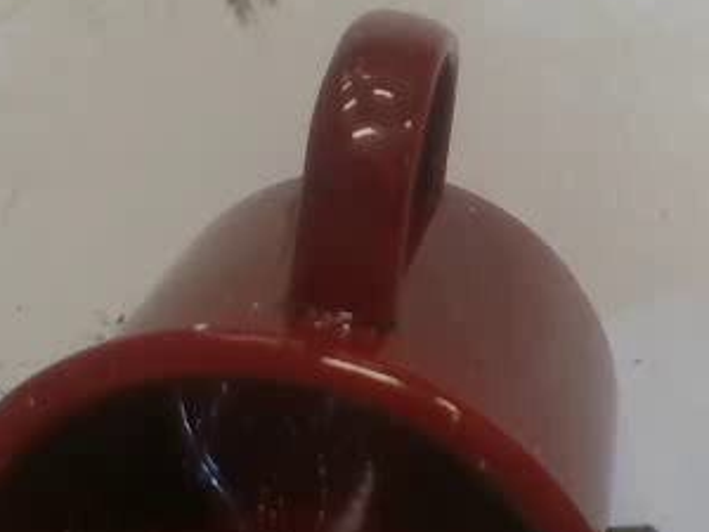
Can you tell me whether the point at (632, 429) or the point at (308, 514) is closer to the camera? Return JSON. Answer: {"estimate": "point at (308, 514)"}
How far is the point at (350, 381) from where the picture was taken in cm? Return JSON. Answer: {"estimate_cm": 14.4}
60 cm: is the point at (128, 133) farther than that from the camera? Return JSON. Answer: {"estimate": false}
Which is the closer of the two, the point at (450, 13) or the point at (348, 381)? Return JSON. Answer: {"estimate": "point at (348, 381)"}
